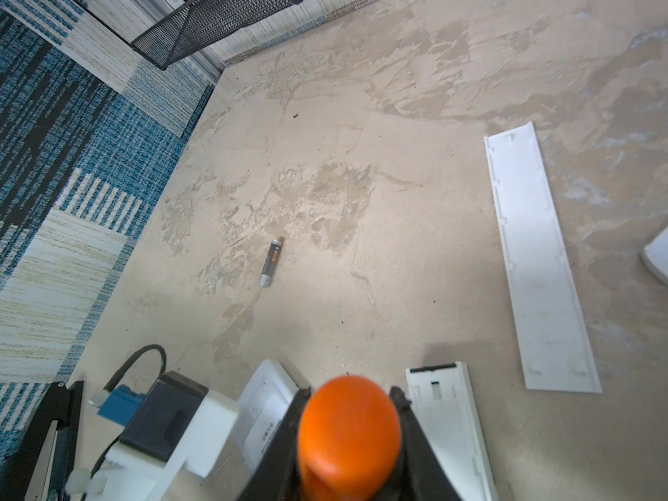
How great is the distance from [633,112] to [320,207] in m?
0.219

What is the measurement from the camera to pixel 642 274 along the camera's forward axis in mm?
127

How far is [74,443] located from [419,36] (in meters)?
0.588

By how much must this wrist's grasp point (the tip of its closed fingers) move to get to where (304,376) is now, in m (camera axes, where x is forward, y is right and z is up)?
(0.119, -0.025, -0.039)

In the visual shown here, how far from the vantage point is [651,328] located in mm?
120

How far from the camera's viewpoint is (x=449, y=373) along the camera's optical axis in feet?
0.458

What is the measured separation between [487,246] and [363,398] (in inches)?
5.62

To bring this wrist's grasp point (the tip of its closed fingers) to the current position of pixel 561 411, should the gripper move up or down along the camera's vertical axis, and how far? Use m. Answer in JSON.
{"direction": "down", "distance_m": 0.021}

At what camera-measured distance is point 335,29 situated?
37.2 cm

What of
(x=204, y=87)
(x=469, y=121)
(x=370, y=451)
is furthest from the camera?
(x=204, y=87)

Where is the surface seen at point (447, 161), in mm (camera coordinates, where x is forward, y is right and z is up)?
(207, 86, 63)

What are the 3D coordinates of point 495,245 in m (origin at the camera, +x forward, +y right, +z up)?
(0.168, 0.099, 0.003)

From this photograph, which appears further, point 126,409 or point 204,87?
point 204,87

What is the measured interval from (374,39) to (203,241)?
0.304 m

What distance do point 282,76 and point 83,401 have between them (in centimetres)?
49.9

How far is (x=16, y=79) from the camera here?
424mm

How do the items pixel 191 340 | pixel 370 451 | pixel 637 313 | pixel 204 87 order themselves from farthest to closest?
pixel 204 87
pixel 191 340
pixel 637 313
pixel 370 451

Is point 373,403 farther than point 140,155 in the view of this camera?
No

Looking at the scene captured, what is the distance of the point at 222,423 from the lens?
15.0 centimetres

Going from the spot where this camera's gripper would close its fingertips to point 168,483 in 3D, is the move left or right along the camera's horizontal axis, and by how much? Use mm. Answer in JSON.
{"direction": "left", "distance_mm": 80}

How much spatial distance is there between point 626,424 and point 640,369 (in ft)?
0.075

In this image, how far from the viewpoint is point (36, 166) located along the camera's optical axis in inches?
17.78

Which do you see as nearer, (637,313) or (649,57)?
(637,313)

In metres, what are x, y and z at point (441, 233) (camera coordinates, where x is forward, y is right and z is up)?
(0.190, 0.075, 0.011)

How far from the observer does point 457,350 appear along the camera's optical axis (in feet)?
0.527

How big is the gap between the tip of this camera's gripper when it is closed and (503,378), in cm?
10.0

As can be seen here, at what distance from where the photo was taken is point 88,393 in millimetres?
396
